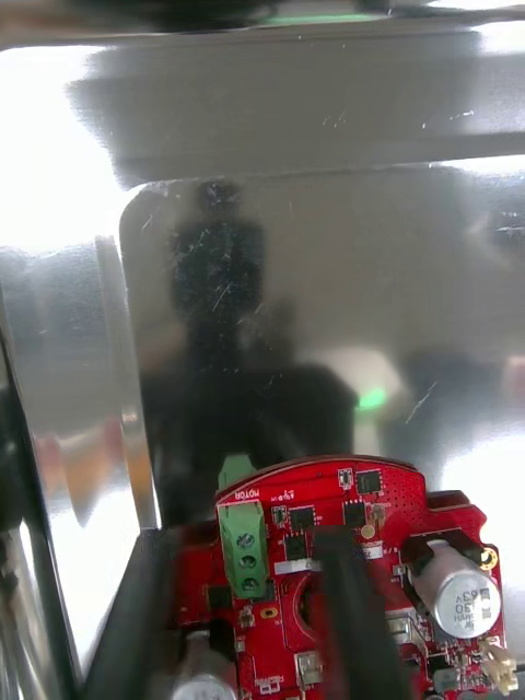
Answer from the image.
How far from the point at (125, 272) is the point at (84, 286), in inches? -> approximately 0.4 inches
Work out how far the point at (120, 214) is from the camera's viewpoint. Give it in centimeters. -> approximately 9.5 centimeters
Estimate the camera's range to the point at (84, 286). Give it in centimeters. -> approximately 9.7 centimeters
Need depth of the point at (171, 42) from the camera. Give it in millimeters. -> approximately 89 millimeters
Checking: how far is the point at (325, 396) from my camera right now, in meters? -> approximately 0.107 meters
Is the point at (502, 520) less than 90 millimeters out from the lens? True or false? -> false
